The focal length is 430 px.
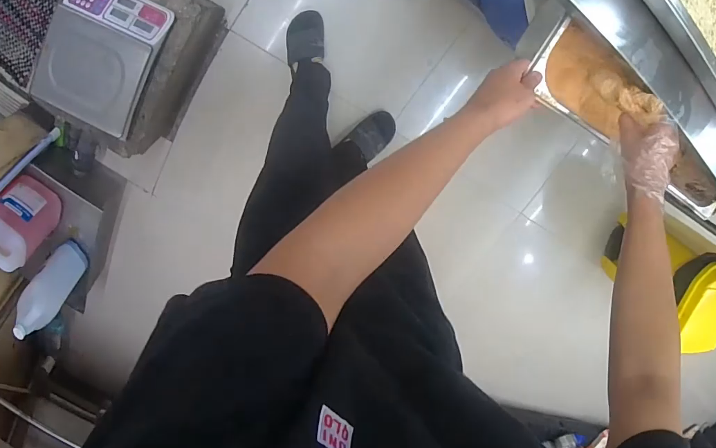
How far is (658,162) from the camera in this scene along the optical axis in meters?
0.425

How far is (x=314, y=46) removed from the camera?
3.813ft

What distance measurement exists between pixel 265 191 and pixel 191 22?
1.691ft

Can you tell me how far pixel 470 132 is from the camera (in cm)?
40.9

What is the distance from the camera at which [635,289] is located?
39.2 cm

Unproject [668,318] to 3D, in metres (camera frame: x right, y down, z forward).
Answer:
(0.327, 0.106, 0.360)

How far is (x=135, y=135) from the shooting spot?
1030 millimetres

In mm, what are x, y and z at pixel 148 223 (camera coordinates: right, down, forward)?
(-808, 0, 1479)

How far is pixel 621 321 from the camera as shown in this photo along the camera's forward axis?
1.285ft

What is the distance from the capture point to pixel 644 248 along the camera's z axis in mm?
410

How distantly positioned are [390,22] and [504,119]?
0.941 metres

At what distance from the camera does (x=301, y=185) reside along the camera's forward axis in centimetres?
82.6

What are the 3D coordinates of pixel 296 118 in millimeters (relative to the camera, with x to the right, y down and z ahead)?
(-148, -237, 952)

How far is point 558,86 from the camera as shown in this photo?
0.653 metres
